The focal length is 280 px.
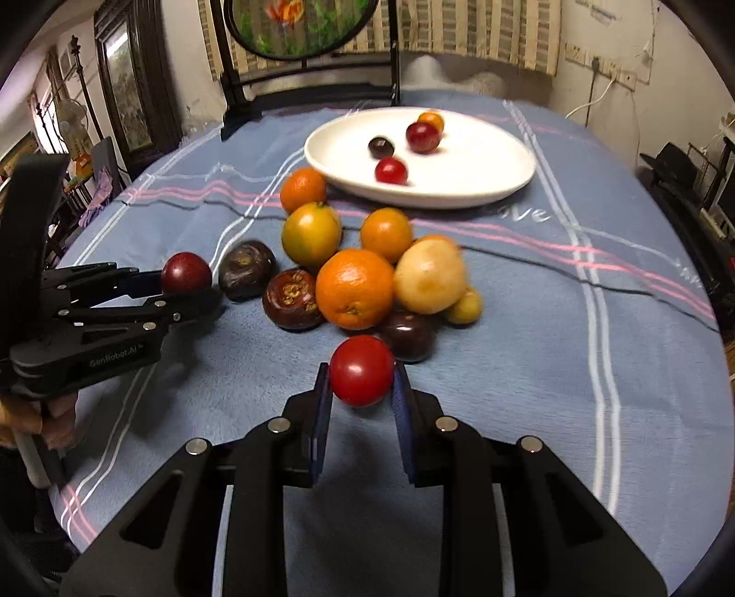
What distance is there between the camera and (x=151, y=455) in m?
0.121

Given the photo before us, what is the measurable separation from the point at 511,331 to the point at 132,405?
26.4 cm

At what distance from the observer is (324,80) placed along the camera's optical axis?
0.925 meters

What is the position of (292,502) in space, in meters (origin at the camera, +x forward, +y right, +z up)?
(0.108, -0.035, -0.099)

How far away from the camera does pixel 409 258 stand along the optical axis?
0.136m

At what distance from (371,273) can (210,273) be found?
0.113 meters

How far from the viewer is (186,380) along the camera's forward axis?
0.501 feet

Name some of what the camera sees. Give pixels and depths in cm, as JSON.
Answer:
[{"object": "smooth pale potato", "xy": [430, 276], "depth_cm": 13.0}, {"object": "plum", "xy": [186, 271], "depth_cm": 15.7}, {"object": "glossy white oval plate", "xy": [460, 183], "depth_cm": 25.4}, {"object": "yellow-green citrus", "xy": [311, 234], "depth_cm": 16.4}]

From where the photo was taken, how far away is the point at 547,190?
24.1 cm

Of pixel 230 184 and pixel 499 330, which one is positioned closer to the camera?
pixel 499 330

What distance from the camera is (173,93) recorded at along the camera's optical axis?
0.997 metres

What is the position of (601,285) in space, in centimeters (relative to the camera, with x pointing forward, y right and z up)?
(16.1, 18.4, 1.1)

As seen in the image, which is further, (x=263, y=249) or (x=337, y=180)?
(x=337, y=180)

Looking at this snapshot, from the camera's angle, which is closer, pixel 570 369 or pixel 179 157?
pixel 570 369

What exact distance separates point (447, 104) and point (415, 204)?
377 millimetres

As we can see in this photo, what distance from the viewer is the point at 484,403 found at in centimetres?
13.3

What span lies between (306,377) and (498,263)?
5.85 inches

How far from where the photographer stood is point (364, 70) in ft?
2.800
